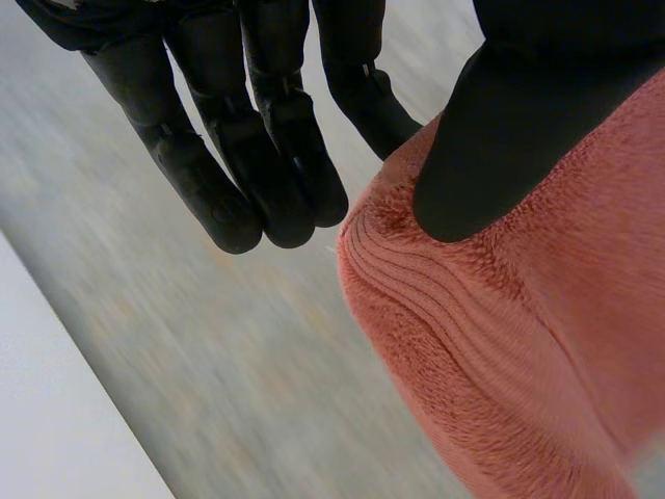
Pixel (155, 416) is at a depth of 0.515 meters.
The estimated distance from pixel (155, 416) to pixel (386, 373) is 0.297 meters.
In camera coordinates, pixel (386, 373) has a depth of 0.490 meters.
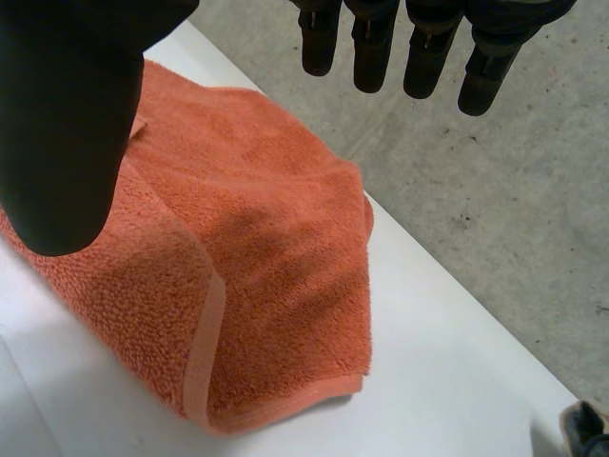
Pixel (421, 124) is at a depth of 0.576 meters.
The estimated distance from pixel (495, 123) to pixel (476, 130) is 0.026 meters.
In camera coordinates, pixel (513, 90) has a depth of 0.510 meters.
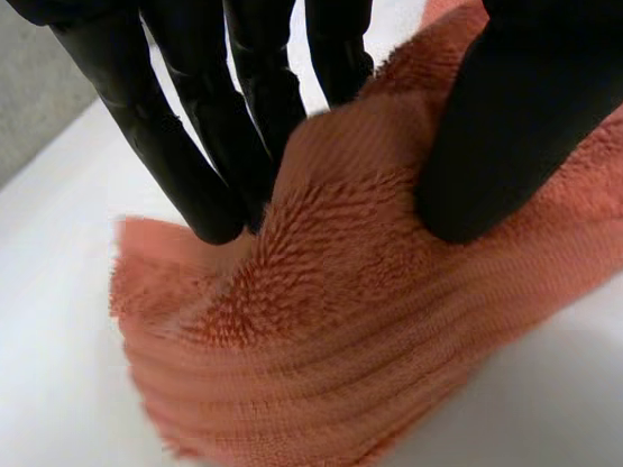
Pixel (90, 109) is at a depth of 0.513 meters.
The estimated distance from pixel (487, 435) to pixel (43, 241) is 0.376 meters.
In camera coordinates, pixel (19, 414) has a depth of 0.270 meters.
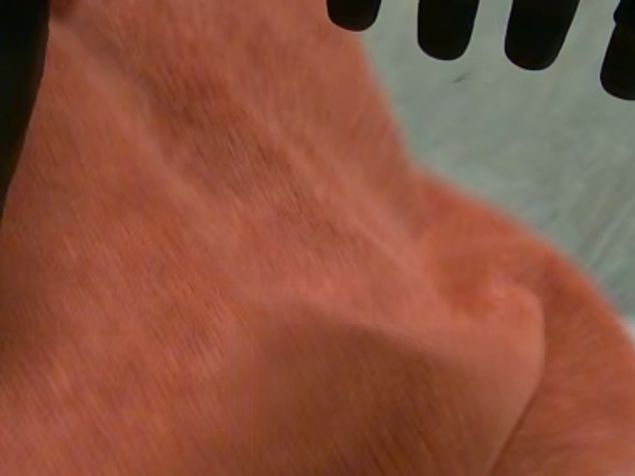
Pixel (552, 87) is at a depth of 0.589 meters.
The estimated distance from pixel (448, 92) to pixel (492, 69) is 0.051 meters.
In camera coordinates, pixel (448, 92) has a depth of 0.670 meters.
